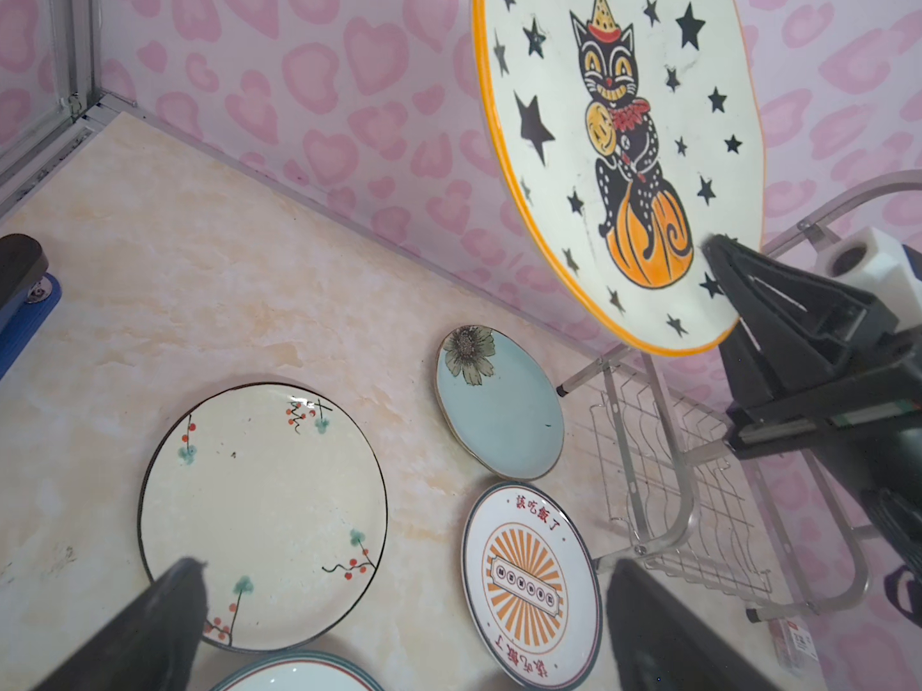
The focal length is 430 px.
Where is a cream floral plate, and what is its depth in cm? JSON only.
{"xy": [261, 494], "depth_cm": 36.6}
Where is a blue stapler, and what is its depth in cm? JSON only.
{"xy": [6, 297], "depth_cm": 30.3}
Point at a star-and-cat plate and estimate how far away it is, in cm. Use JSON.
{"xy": [632, 169], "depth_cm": 20.6}
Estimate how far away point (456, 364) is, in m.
0.548
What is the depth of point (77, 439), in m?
0.327
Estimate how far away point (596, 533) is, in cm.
53.5
